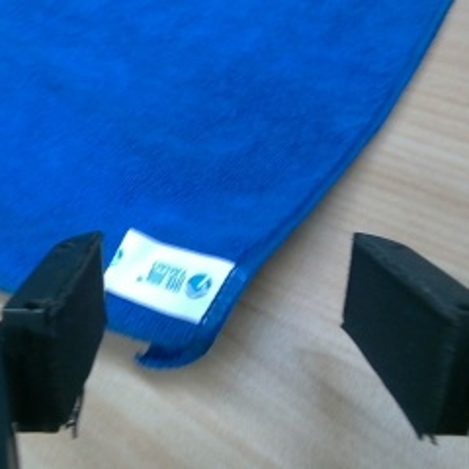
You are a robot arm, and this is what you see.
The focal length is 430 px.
Range to the white tag? (in centimeters) Answer: 13.6
I'd like to know the width of the white tag. (in centimeters) Answer: 2.1
Give the 3D distance separating the blue cloth at <30, 122> and the white tag at <167, 278>. (in centimeters) Answer: 12.7
